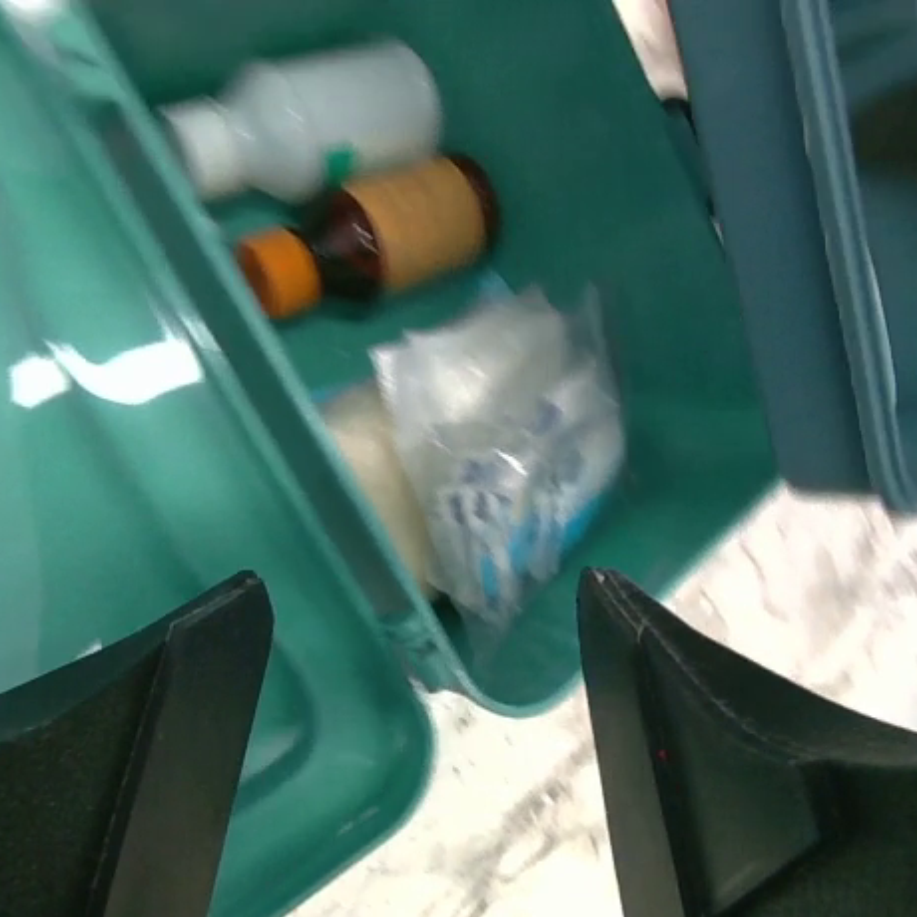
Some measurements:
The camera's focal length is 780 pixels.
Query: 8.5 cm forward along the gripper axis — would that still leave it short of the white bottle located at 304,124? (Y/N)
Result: Y
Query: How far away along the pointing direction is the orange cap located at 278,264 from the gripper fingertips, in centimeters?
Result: around 14.6 cm
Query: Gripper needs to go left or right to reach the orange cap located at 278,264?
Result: left
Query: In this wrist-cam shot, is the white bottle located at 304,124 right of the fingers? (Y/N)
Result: N
